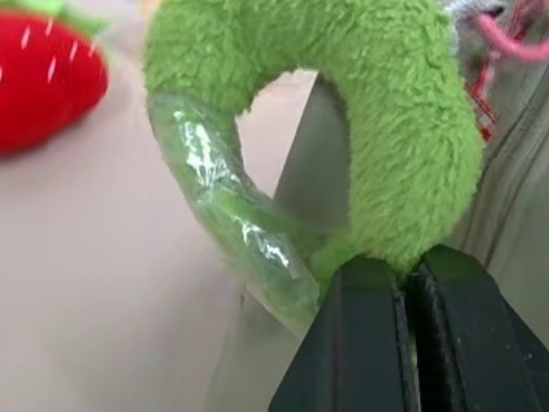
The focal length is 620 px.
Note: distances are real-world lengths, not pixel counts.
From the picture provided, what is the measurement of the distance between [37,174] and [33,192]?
0.048 ft

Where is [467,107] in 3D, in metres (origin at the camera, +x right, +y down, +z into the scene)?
(0.031, -0.016, 0.095)

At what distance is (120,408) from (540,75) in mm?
160

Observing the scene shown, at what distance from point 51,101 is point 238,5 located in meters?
0.203

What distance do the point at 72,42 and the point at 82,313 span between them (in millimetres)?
143

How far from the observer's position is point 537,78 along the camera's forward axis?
0.375 feet

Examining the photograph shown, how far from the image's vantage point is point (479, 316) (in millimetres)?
70

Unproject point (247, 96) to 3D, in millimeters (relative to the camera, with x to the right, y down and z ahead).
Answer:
(-5, -21, 118)

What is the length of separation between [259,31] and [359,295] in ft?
0.182

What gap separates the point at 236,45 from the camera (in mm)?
112

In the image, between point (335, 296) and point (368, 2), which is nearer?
point (335, 296)

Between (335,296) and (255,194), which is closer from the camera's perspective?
(335,296)

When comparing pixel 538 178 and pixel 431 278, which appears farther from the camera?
pixel 538 178

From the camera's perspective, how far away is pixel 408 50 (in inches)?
3.77

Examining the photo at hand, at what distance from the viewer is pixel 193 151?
11.1 cm

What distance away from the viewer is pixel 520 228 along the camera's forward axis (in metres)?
0.109

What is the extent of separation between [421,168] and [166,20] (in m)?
0.054

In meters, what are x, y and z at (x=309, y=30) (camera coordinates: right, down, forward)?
(0.006, -0.030, 0.105)

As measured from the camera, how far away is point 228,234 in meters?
0.105

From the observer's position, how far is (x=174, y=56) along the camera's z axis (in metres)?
0.113

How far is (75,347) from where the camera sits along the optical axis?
21.6 centimetres
